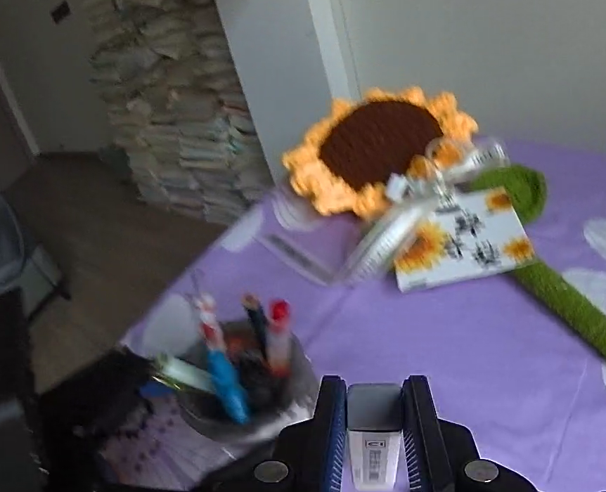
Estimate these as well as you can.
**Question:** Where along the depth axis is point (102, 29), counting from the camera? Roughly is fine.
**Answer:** 48 inches

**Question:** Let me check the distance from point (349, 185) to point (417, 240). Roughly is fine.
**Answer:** 4 inches

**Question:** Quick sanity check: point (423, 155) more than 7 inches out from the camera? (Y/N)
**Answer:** Y

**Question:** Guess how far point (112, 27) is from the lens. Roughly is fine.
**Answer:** 46 inches

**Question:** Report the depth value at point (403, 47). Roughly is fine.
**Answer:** 27 inches

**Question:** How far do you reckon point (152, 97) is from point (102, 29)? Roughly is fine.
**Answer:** 13 inches

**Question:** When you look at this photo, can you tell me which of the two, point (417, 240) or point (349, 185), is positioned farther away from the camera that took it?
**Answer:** Point (349, 185)

